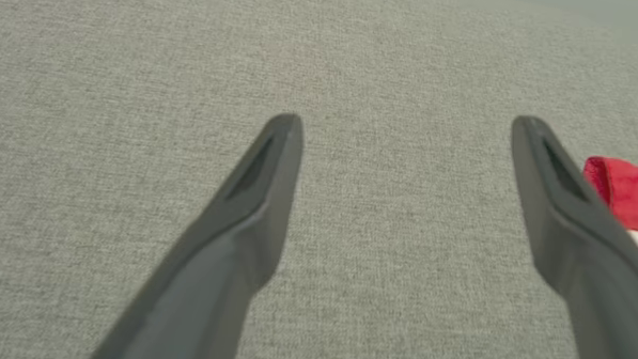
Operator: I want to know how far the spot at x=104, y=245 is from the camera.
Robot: approx. 19.5 cm
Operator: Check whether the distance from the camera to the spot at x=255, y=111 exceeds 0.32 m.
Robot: no
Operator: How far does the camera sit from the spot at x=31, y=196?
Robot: approx. 20.3 cm
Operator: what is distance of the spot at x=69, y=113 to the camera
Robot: approx. 23.0 cm
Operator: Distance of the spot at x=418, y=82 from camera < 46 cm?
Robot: yes
